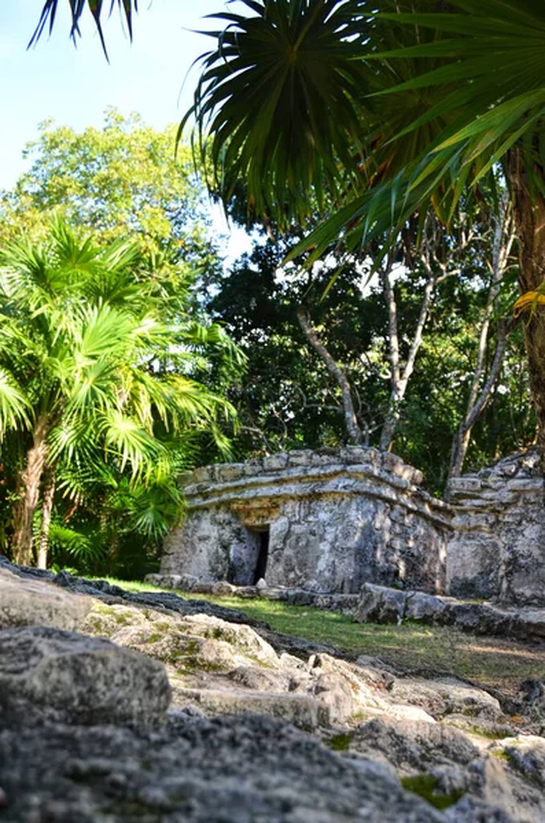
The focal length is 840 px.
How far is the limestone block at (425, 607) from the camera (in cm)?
666.8
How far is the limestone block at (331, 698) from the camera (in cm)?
244.9
